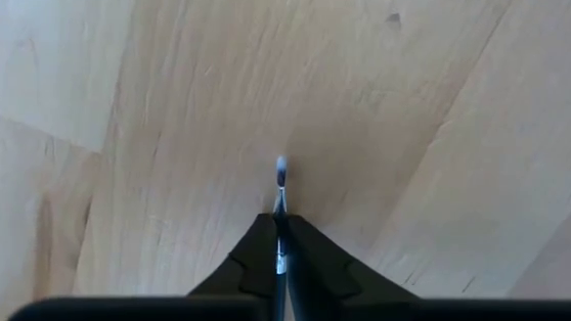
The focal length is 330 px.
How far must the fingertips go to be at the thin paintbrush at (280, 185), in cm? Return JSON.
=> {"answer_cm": 1.7}
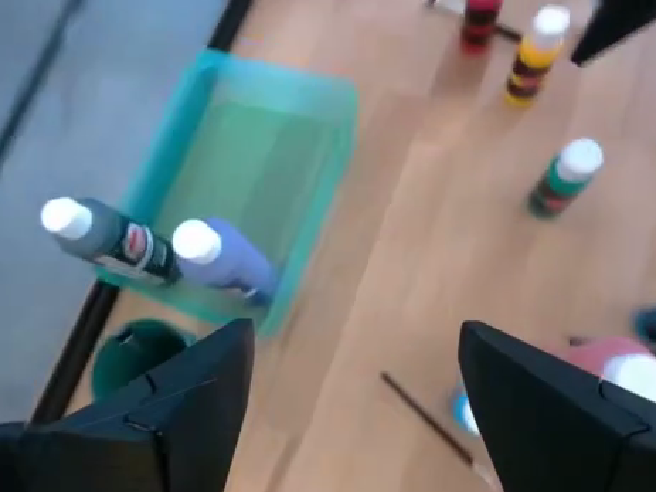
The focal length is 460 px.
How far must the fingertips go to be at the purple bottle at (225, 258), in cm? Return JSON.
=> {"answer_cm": 23.3}
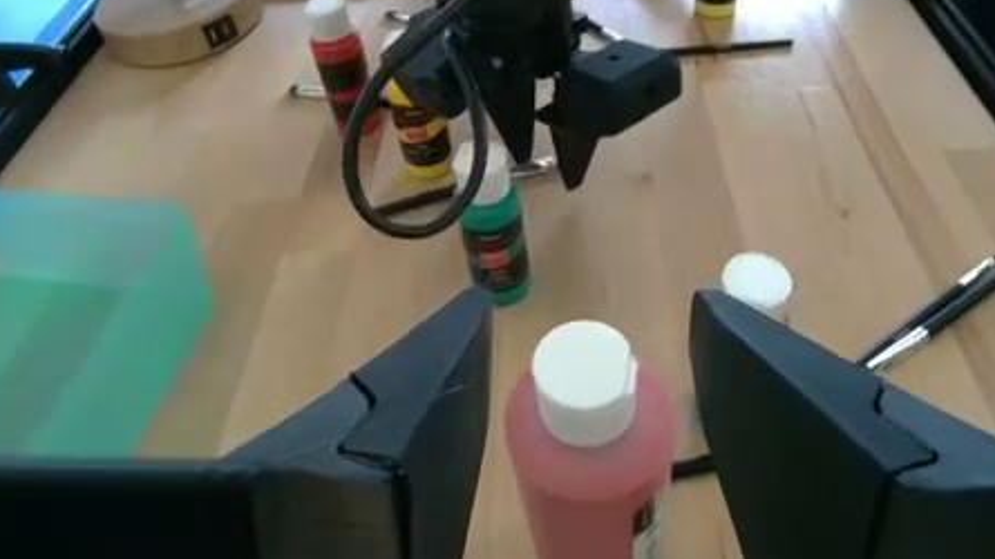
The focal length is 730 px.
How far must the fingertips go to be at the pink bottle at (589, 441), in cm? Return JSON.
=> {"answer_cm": 9.4}
